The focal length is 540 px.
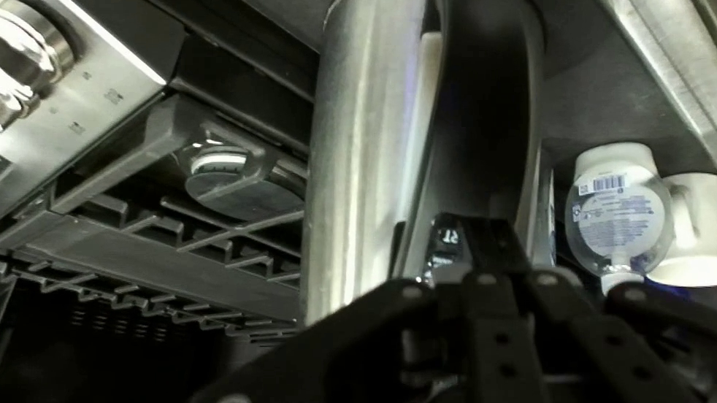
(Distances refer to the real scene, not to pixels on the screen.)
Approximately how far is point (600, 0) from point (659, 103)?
13.0 cm

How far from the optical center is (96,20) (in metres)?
0.31

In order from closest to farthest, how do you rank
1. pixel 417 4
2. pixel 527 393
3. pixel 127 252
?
pixel 527 393 → pixel 417 4 → pixel 127 252

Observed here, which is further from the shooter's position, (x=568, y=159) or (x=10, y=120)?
(x=568, y=159)

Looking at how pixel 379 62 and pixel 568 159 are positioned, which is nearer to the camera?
pixel 379 62

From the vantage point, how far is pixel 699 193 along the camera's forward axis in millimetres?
467

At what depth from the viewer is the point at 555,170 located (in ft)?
1.68

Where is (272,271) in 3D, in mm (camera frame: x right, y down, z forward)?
(-98, 81, 626)

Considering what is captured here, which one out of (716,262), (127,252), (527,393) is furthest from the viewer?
(127,252)

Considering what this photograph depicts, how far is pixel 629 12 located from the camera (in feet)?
1.05

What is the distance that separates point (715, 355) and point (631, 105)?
36.0cm

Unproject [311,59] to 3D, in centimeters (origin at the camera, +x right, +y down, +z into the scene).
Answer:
(-3.6, -10.9, 41.3)

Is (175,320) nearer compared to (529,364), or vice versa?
(529,364)

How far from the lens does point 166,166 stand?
0.49m

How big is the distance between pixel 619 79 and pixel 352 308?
13.84 inches

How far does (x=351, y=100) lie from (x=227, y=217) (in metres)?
0.23

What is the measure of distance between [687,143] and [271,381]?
0.47 meters

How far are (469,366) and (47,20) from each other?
1.071 ft

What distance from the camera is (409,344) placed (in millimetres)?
120

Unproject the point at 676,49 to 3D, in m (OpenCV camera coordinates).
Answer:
(0.211, -0.101, 0.344)

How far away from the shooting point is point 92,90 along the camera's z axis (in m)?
0.37

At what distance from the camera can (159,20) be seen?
1.111 ft

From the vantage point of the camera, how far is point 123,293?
3.056 ft
